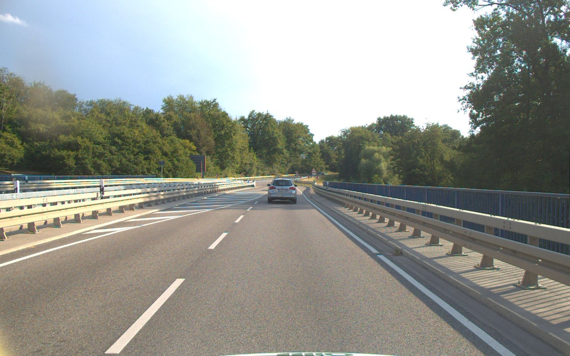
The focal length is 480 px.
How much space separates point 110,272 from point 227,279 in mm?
1993

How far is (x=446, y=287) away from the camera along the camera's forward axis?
6802 millimetres

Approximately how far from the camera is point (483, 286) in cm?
646

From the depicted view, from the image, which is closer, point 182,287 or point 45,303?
point 45,303

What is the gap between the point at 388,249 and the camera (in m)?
10.3

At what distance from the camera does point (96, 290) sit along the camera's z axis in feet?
20.7

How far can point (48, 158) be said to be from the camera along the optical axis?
69.0 m

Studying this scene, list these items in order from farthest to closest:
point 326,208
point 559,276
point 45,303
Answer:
point 326,208, point 45,303, point 559,276

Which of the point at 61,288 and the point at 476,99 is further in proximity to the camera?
the point at 476,99

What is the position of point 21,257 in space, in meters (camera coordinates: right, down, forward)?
(-4.98, 1.45, 8.89)

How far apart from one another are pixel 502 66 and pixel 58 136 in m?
66.3

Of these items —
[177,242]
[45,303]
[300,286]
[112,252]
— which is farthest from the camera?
[177,242]

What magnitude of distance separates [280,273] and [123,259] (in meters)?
3.09

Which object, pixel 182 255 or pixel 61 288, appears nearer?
pixel 61 288

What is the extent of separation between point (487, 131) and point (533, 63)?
8.74m

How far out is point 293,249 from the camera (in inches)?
406

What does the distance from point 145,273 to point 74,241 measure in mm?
4541

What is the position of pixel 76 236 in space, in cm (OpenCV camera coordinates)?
(-530, 146, 1194)

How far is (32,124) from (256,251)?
252 ft

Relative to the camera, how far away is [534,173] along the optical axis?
4506 centimetres

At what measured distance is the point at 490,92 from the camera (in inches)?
1895

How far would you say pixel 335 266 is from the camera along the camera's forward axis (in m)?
8.42

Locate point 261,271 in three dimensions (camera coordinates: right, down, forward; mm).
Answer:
(-469, 1502, 7851)
